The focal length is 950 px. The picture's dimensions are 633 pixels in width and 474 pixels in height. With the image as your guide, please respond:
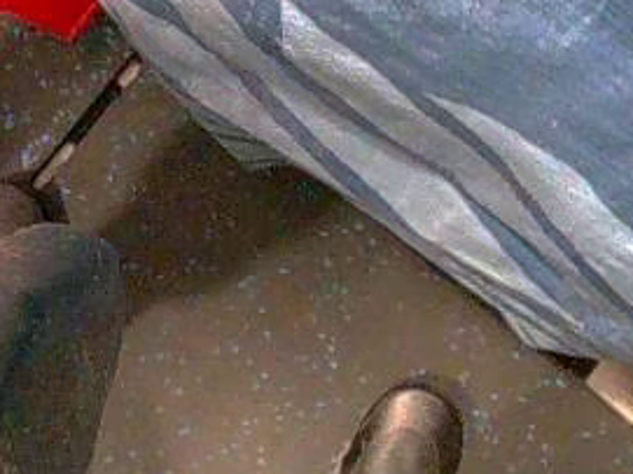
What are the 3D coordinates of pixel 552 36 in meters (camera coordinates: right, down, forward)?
(0.050, -0.043, 0.205)

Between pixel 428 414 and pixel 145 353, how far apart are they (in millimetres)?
201

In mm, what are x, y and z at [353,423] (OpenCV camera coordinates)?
(25, 128, 646)

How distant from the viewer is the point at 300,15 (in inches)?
10.25

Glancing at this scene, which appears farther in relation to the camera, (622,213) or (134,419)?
(134,419)

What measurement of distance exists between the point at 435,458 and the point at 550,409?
86 millimetres

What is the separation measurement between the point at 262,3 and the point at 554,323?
207mm

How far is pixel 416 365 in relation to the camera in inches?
25.29

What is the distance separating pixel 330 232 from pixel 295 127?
0.999 ft

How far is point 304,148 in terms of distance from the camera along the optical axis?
0.363 metres

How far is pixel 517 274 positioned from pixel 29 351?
315 millimetres

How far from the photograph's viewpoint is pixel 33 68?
0.675 m

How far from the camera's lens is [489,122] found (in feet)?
0.841

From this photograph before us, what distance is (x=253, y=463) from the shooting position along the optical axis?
0.651m

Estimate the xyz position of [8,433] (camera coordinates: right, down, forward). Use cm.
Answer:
(-2.2, 1.4, 6.5)

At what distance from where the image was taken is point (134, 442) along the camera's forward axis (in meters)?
0.660

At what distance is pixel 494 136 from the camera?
263 mm

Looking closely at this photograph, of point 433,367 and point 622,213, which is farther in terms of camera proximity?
point 433,367

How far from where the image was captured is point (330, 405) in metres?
0.647

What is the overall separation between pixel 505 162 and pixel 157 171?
42.1 cm
